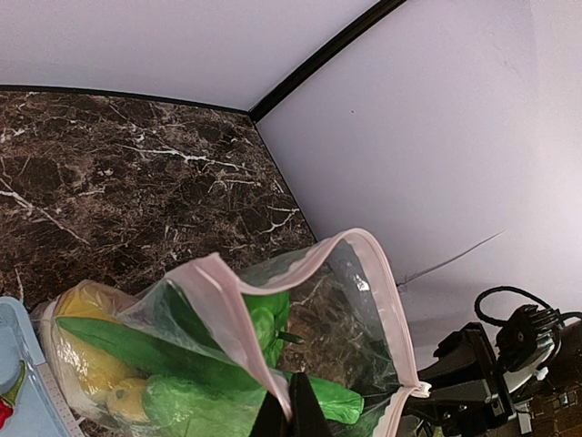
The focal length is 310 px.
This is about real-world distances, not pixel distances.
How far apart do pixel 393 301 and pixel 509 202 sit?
0.583 meters

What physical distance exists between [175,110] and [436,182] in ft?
1.954

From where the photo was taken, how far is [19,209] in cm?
29.1

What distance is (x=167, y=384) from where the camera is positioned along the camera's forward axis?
0.152m

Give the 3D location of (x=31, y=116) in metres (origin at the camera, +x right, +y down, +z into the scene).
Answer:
(-0.379, -0.156, 0.345)

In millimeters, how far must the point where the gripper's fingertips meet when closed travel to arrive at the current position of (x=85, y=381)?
194

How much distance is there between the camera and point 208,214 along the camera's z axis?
0.539 meters

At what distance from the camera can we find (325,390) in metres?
0.203

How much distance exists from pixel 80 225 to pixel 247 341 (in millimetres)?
375

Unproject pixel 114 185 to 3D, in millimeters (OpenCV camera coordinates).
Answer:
(-253, -51, 418)

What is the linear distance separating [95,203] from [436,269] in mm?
701

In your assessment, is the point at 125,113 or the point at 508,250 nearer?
the point at 125,113

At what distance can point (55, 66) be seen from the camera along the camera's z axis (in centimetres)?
36.8

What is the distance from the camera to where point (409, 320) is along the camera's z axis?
71.8 cm

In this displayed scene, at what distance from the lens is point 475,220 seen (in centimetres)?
60.7

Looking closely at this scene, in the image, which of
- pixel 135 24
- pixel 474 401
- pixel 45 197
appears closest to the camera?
pixel 474 401

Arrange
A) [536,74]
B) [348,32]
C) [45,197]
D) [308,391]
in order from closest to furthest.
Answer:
[308,391] < [45,197] < [536,74] < [348,32]

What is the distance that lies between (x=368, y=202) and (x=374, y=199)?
0.016 meters

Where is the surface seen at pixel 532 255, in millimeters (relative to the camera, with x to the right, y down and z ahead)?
(552, 79, 535)

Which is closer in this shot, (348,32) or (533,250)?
(533,250)

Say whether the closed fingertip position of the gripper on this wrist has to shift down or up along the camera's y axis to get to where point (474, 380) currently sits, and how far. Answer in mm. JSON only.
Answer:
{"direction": "down", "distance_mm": 79}

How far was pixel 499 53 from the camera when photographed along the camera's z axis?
511 mm

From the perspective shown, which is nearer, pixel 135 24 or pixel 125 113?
pixel 135 24

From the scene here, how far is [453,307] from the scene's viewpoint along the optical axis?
0.653 meters

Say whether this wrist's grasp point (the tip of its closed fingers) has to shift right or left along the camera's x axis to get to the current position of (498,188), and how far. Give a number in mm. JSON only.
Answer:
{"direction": "right", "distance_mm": 468}

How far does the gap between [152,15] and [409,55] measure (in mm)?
566

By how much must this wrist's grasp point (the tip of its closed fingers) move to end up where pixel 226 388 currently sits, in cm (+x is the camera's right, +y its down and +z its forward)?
(-3.4, 4.1, 6.4)
